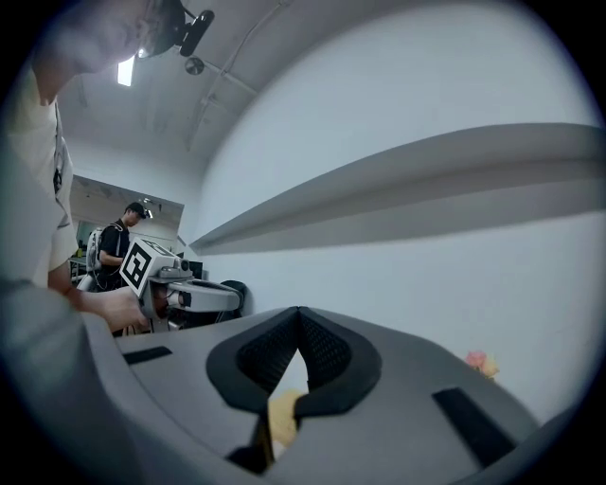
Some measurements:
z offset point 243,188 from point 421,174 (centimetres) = 39.3
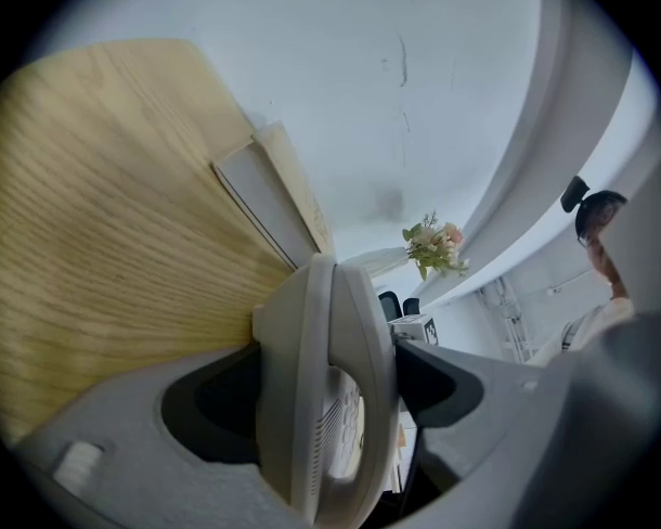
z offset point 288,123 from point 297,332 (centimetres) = 13.1
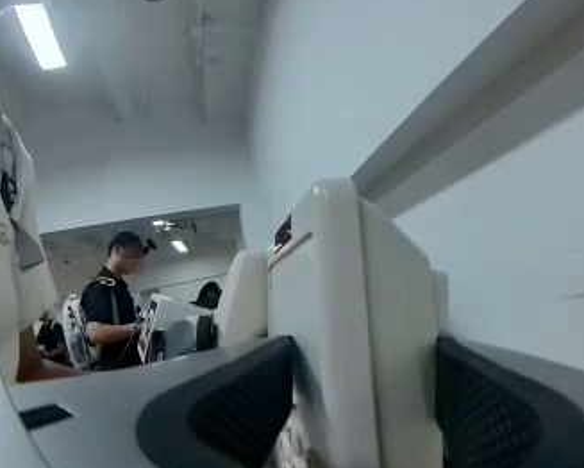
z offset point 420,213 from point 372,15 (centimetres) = 22.0
